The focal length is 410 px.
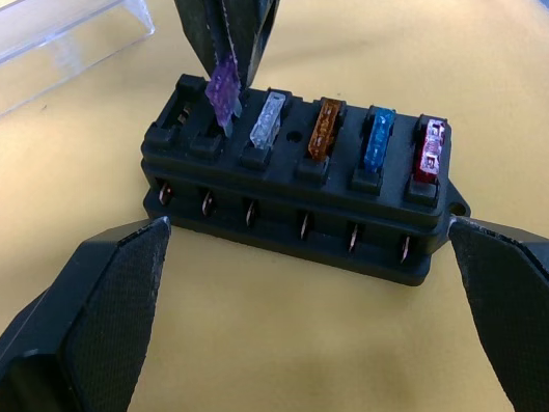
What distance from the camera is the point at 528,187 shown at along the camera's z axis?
0.147 meters

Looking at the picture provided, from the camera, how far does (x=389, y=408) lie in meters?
0.109

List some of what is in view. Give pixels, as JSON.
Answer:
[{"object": "clear rectangular plastic cover", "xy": [44, 43]}]

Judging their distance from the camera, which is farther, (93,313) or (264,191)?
(264,191)

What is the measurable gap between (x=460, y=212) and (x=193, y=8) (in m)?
0.101

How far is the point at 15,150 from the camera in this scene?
162 mm

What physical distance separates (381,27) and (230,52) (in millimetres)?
122

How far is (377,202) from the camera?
0.116 metres

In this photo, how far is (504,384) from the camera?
0.258 feet

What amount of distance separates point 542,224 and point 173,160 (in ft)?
0.401

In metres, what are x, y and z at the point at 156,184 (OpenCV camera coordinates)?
(-0.039, -0.007, 0.135)

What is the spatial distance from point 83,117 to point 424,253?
143mm

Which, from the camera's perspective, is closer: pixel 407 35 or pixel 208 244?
pixel 208 244

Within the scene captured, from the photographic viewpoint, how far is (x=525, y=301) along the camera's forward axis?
0.239ft

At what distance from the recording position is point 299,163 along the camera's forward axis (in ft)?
0.393

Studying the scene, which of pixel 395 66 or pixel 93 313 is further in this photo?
pixel 395 66

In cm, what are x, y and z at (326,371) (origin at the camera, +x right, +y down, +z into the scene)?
(1.4, 4.5, 11.5)

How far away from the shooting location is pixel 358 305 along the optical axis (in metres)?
0.126
